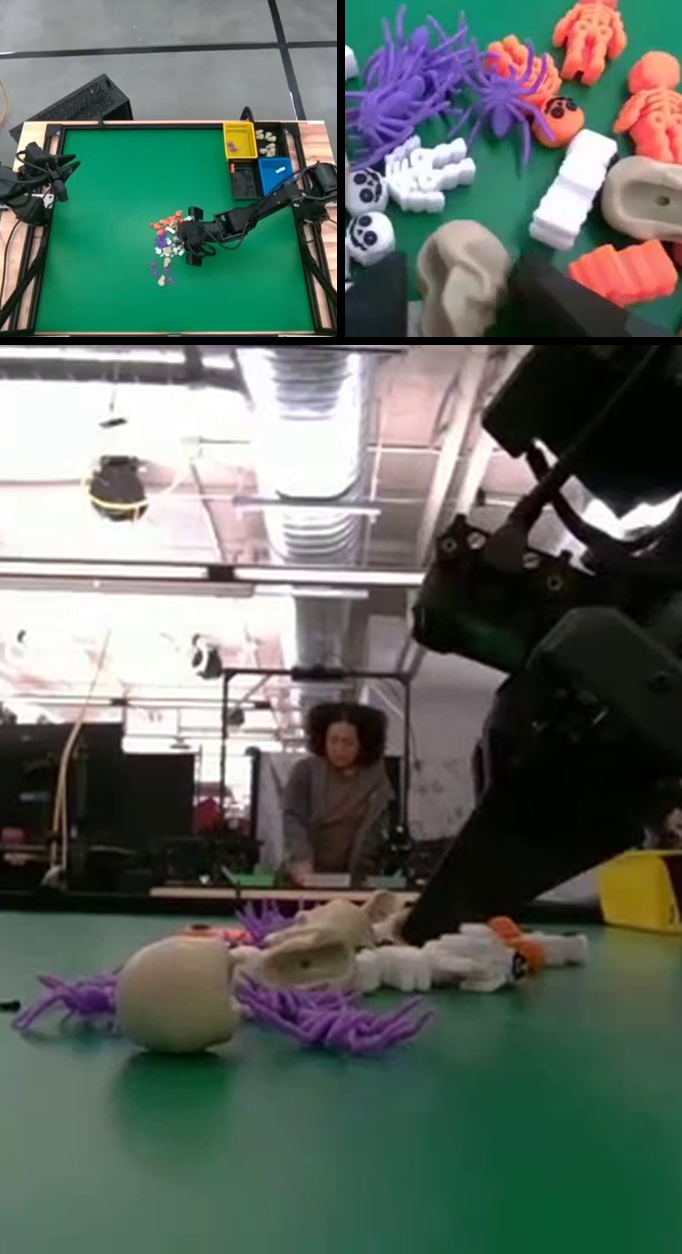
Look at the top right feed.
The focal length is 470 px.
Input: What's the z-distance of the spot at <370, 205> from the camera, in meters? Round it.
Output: I'd say 0.12 m.
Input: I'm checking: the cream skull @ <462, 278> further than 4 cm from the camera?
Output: Yep.
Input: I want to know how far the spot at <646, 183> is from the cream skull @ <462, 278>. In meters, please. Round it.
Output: My estimate is 0.05 m.
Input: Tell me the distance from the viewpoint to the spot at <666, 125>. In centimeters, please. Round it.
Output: Maybe 14 cm.
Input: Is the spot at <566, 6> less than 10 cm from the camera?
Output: Nope.
